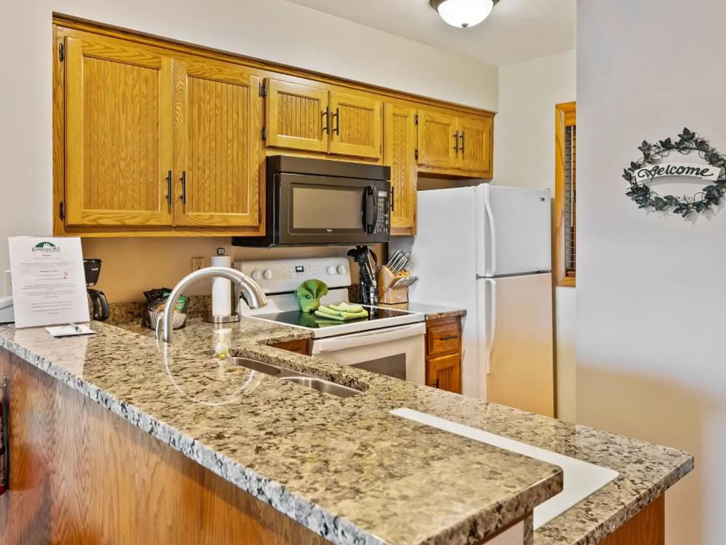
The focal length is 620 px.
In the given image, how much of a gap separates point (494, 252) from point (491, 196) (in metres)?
0.30

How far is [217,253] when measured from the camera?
2928 millimetres

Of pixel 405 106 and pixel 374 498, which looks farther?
pixel 405 106

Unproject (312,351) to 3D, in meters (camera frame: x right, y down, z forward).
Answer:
(-0.22, 0.33, 2.61)

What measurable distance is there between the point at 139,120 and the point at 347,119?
1166mm

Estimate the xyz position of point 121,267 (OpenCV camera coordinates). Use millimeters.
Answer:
(-1054, -23, 2605)

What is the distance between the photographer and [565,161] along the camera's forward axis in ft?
12.2

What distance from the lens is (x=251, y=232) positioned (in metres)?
2.80

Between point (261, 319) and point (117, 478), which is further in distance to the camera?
point (261, 319)

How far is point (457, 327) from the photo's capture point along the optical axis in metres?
3.39

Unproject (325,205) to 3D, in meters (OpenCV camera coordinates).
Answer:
(-0.19, -0.33, 3.02)

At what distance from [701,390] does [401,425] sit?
170 centimetres

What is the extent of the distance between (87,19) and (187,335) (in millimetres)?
1243

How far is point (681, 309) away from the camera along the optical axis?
7.37ft

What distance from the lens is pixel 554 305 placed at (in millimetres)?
3732

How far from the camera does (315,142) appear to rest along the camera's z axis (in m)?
2.99

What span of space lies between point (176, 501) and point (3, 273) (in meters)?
1.33

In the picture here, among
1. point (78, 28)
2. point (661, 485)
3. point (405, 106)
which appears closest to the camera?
point (661, 485)

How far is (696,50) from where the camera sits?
215 cm

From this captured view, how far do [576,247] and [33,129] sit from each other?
2132 mm

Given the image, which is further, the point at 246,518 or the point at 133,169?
the point at 133,169

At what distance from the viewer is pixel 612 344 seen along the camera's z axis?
7.97ft

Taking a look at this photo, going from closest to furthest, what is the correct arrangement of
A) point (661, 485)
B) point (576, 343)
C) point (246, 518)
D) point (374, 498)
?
point (374, 498) < point (246, 518) < point (661, 485) < point (576, 343)
